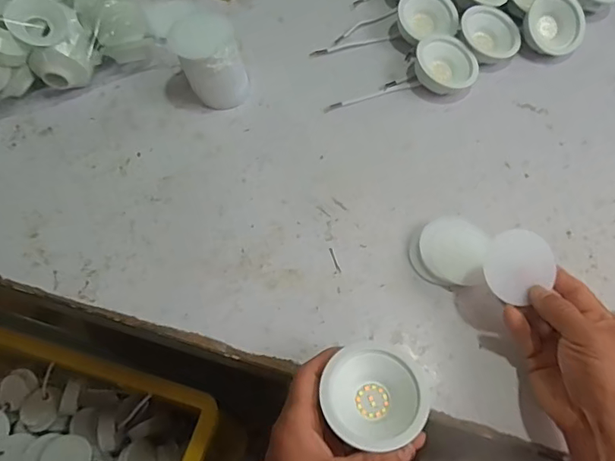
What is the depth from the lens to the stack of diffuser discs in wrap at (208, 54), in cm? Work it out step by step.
Edge pixels: (188, 14), (238, 105)
Physical size across the line of sight: about 10.9 cm
Apparent size = sqrt((238 - 188)^2 + (105 - 14)^2) = 104 px
Focal length: about 490 px
Depth = focal length * physical size / apparent size = 490 * 10.9 / 104 = 51.4 cm
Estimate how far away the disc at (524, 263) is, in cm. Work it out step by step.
Edge pixels: (519, 228), (519, 306)
Physical size across the line of sight: about 6.1 cm
Apparent size = 306 - 228 = 78 px
Depth = focal length * physical size / apparent size = 490 * 6.1 / 78 = 38.3 cm
